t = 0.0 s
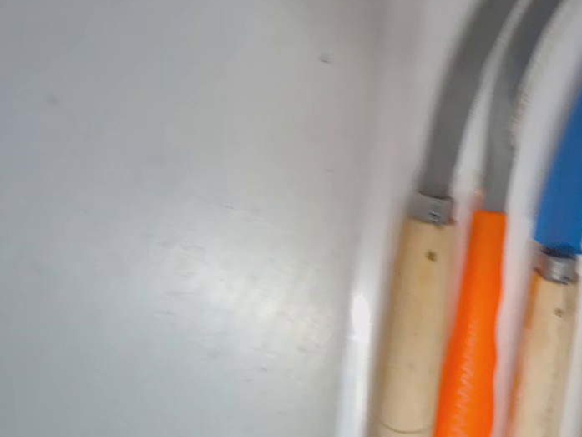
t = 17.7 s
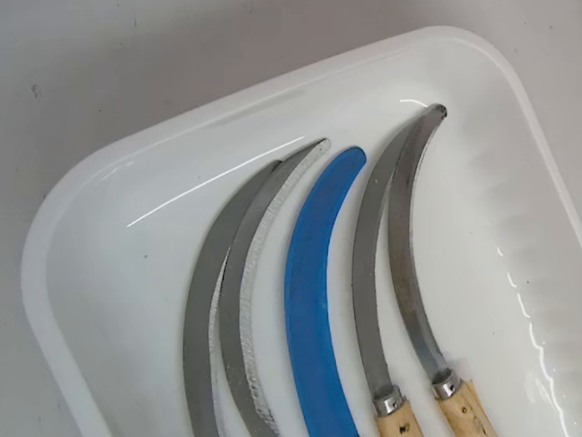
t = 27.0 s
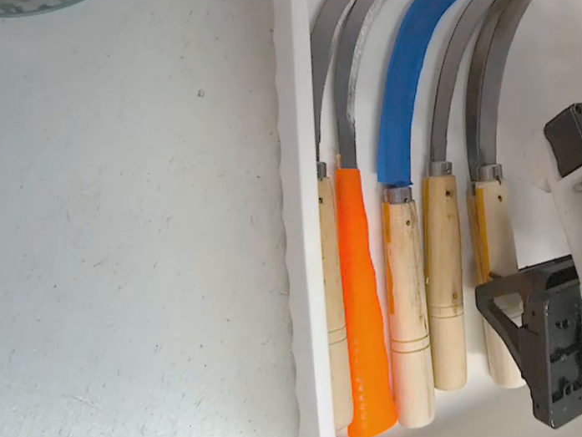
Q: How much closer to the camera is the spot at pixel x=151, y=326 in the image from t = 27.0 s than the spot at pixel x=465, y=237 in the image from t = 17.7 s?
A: 5.9 centimetres
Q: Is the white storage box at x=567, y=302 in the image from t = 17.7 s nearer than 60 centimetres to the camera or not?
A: yes
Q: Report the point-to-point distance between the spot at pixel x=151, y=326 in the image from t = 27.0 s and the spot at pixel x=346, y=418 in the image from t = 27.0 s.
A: around 11.4 centimetres
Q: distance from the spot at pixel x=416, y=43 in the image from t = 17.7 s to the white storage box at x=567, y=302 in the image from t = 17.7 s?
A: around 18.8 centimetres
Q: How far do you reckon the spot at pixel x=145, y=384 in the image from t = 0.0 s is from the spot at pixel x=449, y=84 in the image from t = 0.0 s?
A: around 16.3 centimetres
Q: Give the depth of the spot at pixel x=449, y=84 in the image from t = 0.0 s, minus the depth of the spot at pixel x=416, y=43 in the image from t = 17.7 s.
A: -8.3 centimetres
